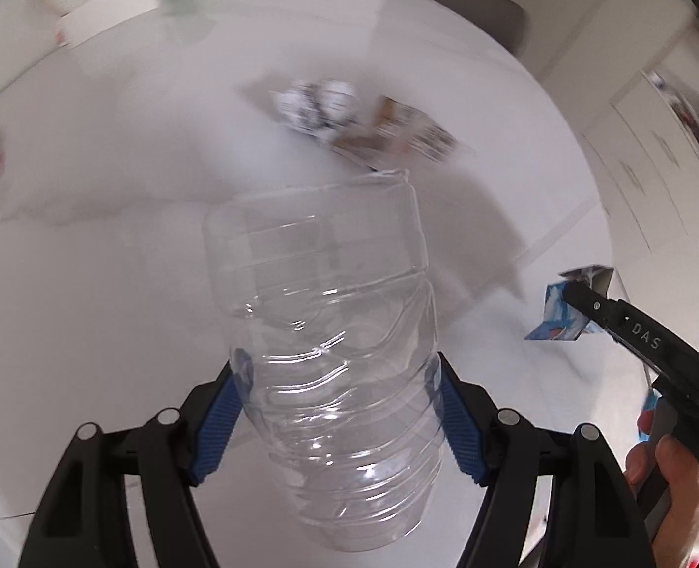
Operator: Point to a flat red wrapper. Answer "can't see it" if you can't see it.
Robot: can't see it
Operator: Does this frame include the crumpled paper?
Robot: yes
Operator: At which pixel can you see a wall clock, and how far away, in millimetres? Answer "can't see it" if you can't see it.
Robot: can't see it
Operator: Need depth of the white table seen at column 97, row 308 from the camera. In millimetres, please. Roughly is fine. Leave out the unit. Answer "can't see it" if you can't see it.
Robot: 170
